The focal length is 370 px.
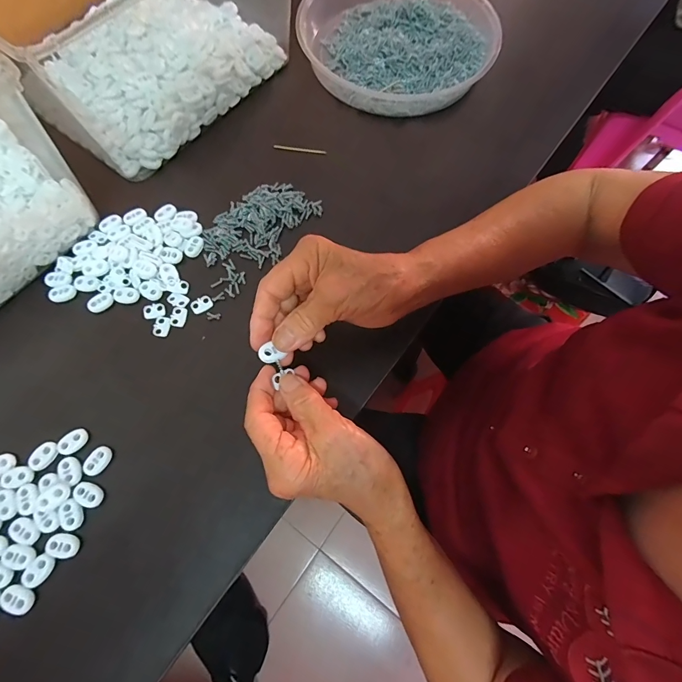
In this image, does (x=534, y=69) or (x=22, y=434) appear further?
(x=534, y=69)

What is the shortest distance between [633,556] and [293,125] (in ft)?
1.567

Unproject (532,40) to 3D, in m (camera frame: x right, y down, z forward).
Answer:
(0.310, -0.486, 0.593)

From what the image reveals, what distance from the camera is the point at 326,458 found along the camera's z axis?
22.2 cm

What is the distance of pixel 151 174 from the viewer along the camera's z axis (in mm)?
391

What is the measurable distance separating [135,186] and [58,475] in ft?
0.932

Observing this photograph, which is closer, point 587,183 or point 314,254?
point 314,254

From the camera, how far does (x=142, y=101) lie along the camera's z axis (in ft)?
1.250

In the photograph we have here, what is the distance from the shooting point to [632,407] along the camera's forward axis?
0.228 meters

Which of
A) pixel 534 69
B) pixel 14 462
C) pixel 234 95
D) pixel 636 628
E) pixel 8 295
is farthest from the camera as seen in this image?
pixel 534 69

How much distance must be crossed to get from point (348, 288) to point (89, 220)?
0.288 meters

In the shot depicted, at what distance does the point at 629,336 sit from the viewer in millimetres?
247

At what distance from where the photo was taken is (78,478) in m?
0.282

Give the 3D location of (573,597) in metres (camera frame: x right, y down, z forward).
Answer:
(0.143, 0.157, 0.225)

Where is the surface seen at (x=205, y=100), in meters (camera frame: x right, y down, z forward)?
(-0.144, -0.254, 0.388)

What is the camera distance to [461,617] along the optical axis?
0.267m

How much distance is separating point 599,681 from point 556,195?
31.8cm

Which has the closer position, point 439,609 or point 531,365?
point 439,609

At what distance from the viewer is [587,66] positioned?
0.599 m

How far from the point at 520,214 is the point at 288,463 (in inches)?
10.17

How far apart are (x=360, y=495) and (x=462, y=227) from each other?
0.209m

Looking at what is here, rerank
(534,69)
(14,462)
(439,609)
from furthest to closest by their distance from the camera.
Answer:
(534,69) > (14,462) > (439,609)

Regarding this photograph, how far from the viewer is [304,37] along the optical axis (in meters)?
0.411
